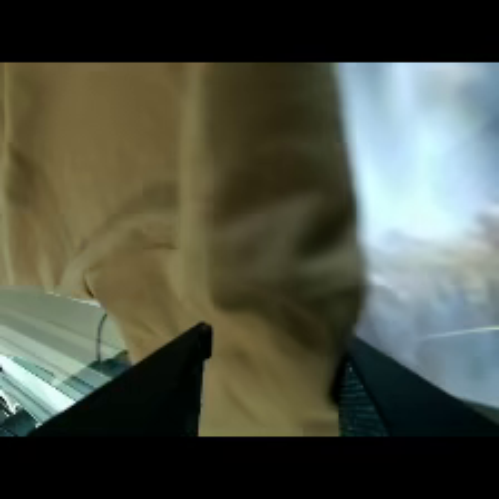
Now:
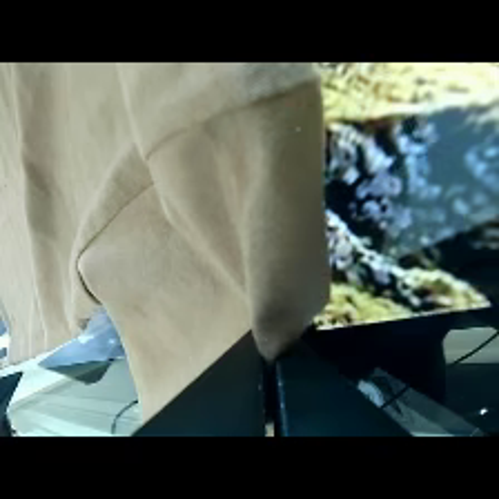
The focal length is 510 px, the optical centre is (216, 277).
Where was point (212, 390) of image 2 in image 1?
on the gripper
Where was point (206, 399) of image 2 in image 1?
on the gripper
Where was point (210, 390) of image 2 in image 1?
on the gripper
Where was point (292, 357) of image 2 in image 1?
on the gripper
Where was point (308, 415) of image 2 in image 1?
on the gripper
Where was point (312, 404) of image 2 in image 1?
on the gripper
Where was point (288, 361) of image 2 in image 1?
on the gripper
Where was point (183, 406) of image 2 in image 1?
on the gripper
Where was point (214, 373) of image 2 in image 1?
on the gripper
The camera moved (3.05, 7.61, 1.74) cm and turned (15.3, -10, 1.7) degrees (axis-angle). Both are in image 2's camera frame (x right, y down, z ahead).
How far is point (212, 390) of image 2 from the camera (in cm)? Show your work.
Match in image 1: it moves with the camera, so can't triangulate
Depth ≈ 11.6 cm
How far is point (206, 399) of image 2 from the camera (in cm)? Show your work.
Match in image 1: it moves with the camera, so can't triangulate
Depth ≈ 11.2 cm
